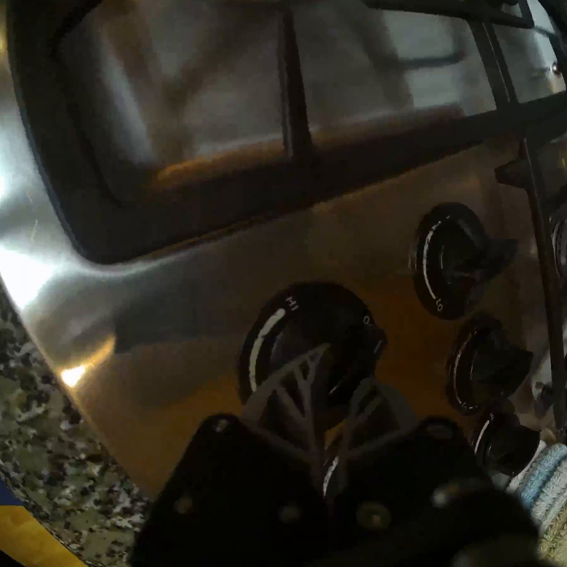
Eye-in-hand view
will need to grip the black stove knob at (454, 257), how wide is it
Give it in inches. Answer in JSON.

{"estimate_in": 1.6}

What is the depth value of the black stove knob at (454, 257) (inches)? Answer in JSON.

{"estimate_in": 6.3}

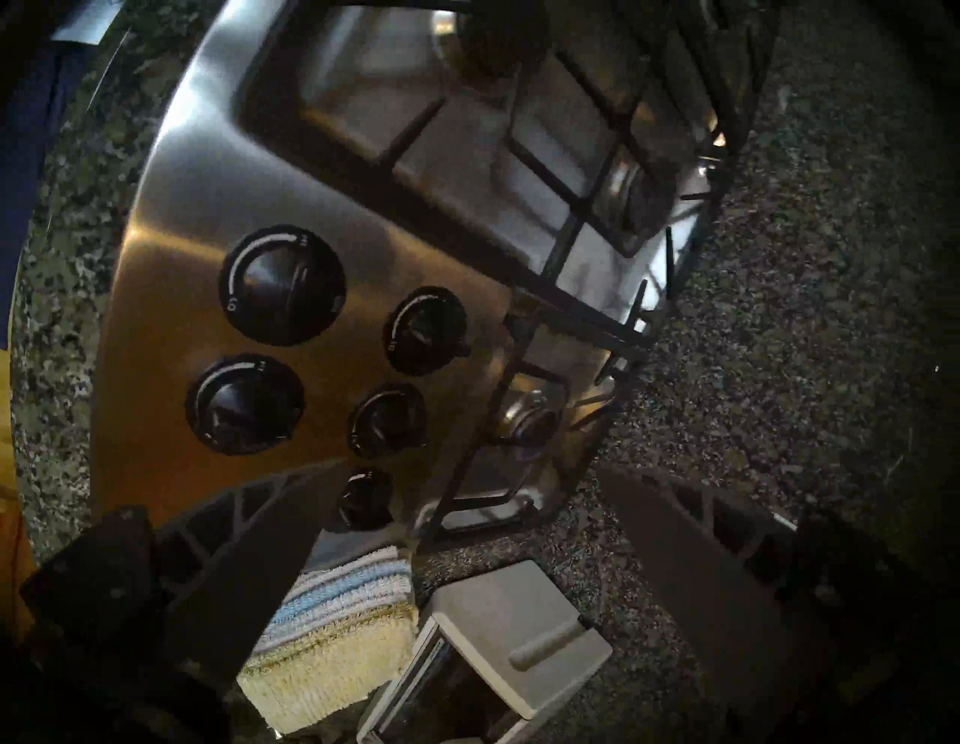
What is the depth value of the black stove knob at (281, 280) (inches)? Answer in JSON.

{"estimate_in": 7.5}

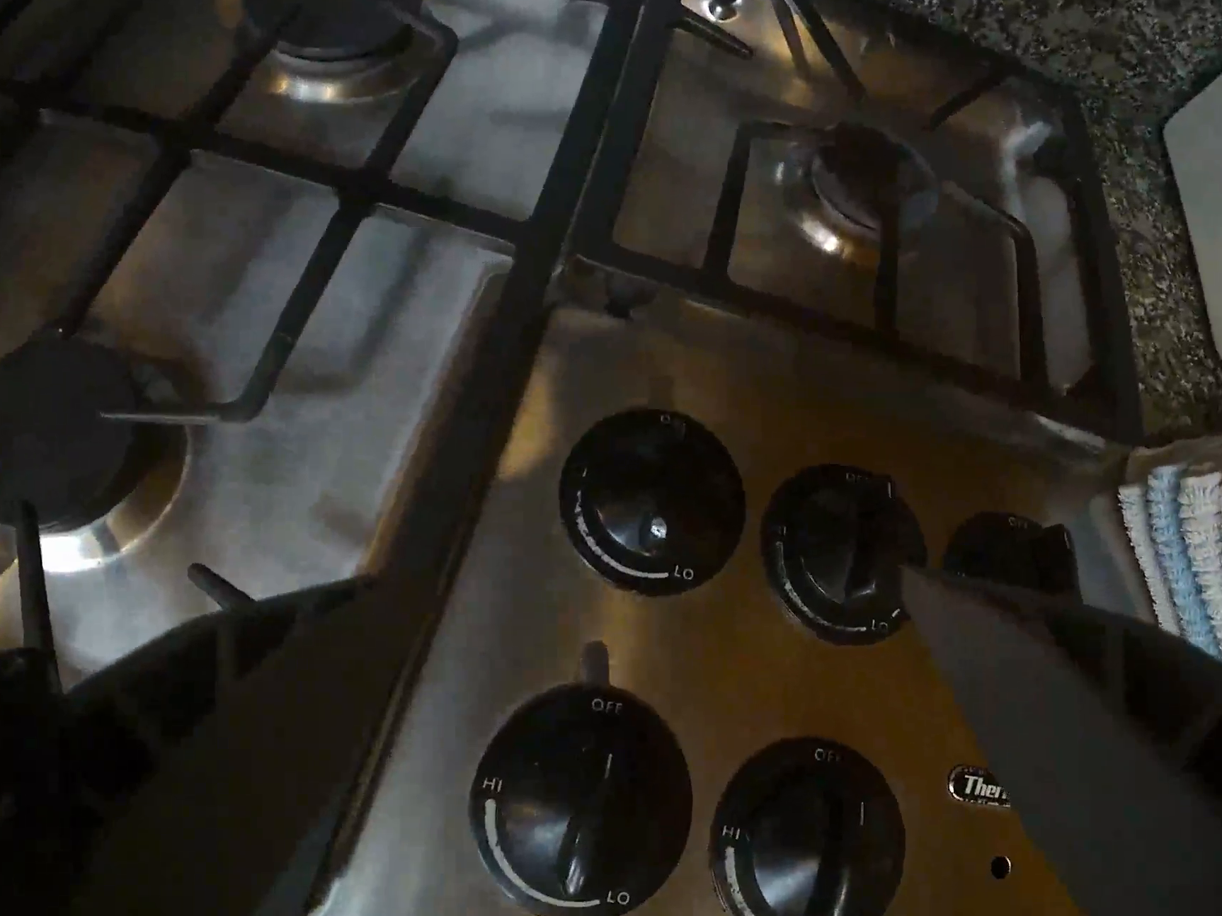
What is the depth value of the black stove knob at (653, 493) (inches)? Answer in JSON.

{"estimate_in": 9.3}

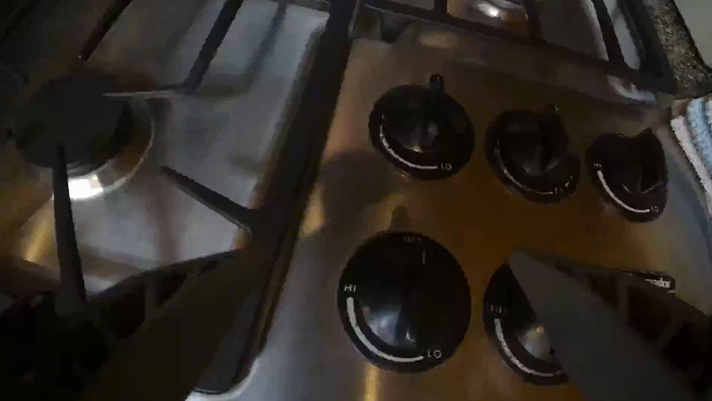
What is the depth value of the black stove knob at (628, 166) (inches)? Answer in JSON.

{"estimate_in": 9.1}

